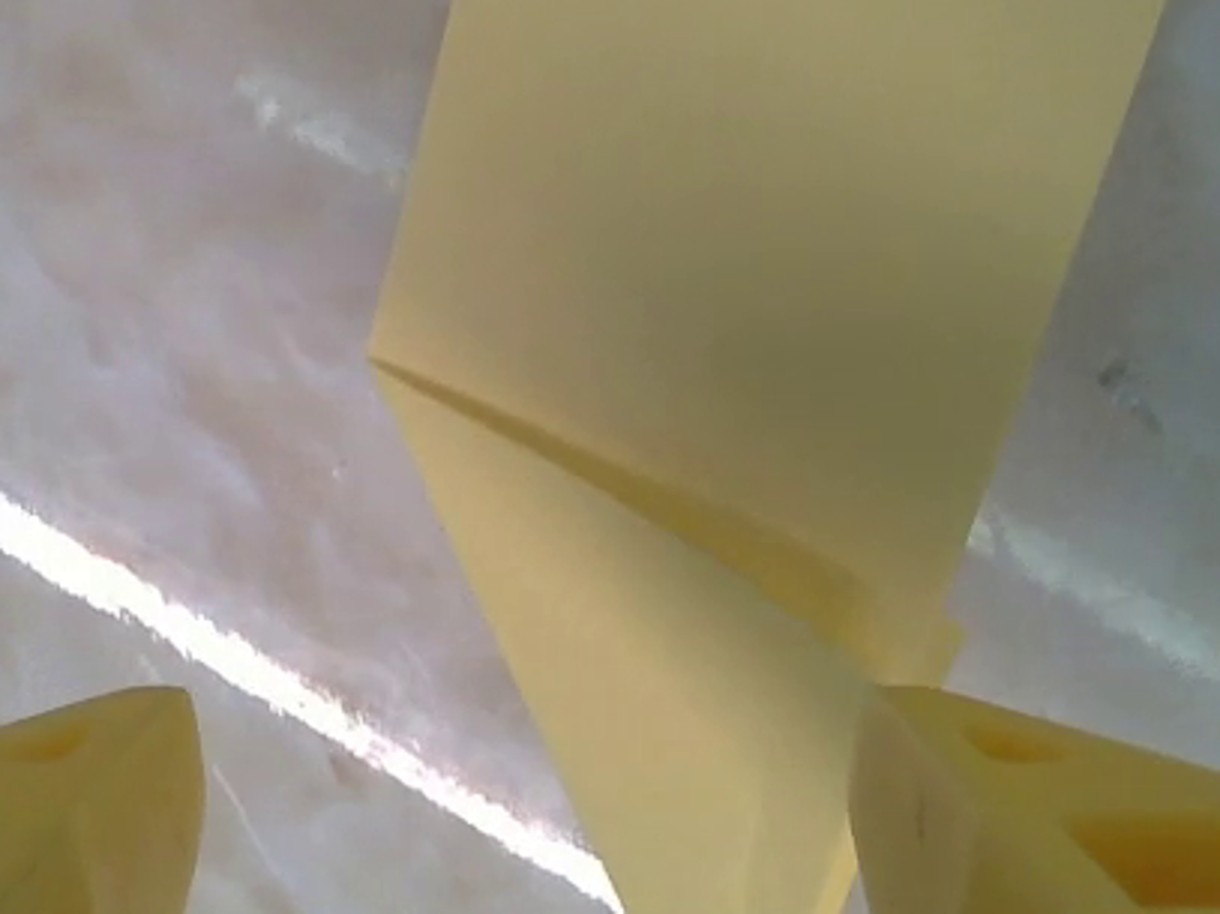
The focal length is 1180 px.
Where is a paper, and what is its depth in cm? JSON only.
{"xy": [792, 58], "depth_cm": 18.3}
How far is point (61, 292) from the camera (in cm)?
19.4
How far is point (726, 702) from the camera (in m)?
0.182
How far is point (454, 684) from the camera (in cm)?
19.0
